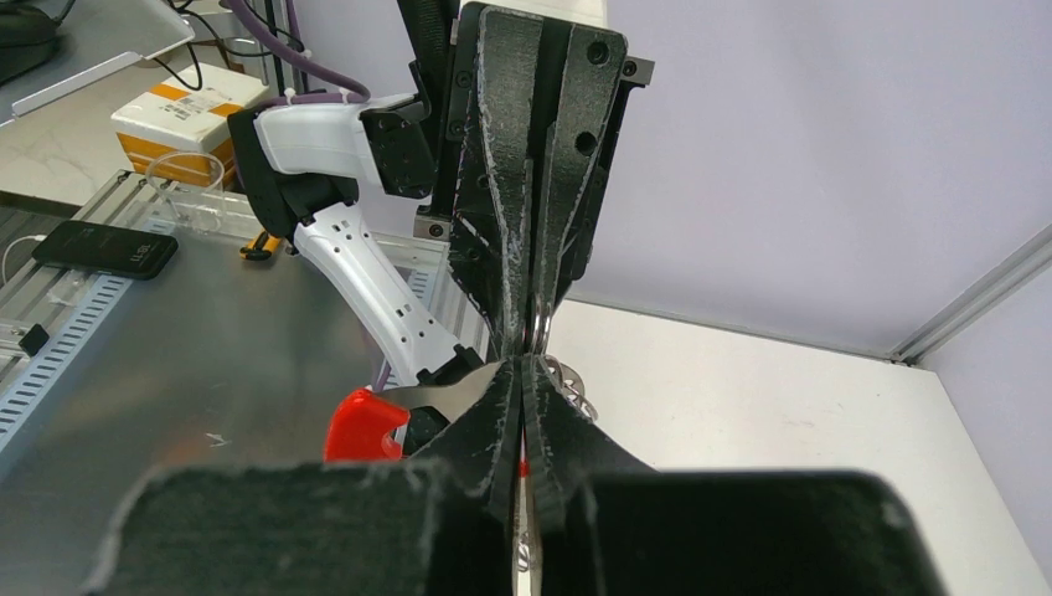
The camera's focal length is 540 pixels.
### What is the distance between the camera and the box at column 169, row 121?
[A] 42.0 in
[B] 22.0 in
A

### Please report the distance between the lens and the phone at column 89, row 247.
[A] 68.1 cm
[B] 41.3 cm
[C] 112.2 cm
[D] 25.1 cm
A

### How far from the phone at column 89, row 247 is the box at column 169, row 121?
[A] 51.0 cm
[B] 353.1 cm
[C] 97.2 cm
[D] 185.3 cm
A

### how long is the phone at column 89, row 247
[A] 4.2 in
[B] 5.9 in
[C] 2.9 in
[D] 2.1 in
B

